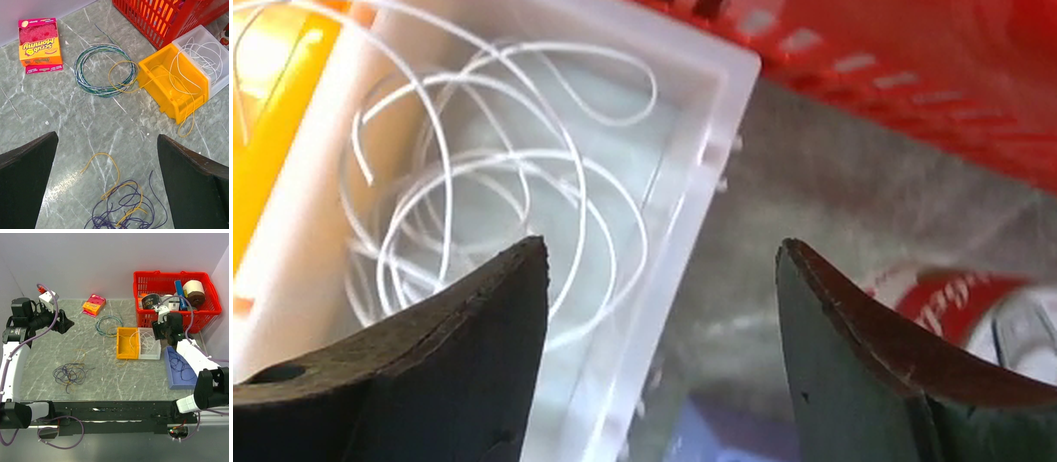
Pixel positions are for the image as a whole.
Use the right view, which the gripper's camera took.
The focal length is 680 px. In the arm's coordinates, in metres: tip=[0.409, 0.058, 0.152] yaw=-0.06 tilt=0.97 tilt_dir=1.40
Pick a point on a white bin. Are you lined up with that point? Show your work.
White bin: at (727, 68)
Where the gripper would land, going straight down: (634, 245)
Gap right in the image ~ 0.028 m
Gap up in the image ~ 0.056 m
Image right, in the arm's axes = (cos(yaw), sin(yaw)) = (cos(-0.06), sin(-0.06)) = (0.998, -0.060)
Image up, in the arm's axes = (-sin(yaw), cos(yaw)) = (0.060, 0.998)
Move = gap right * image right + gap up * image up = 0.028 * (0.998, -0.060) + 0.056 * (0.060, 0.998) = (0.031, 0.054) m
New position = tip + move = (0.409, 0.058) + (0.031, 0.054) = (0.440, 0.112) m
Distance to move = sqrt(0.031**2 + 0.054**2) = 0.062 m
Lined up (within 0.02 m)? 0.062 >= 0.02, so no
